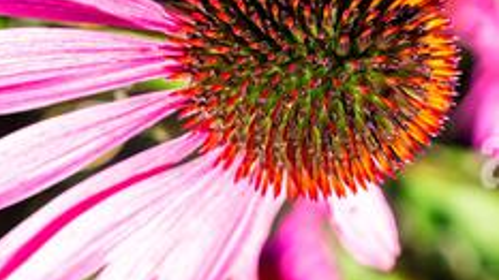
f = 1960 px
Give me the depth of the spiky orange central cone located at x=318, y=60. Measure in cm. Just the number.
24.1
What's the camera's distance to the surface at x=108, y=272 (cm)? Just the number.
24.2
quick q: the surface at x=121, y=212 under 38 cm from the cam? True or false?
True
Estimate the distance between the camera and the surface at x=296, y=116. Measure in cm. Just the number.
24.2
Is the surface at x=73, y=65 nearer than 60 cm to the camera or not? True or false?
True
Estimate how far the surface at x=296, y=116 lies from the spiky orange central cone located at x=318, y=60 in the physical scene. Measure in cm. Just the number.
0.7
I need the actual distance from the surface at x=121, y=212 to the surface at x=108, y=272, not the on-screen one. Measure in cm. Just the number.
0.8
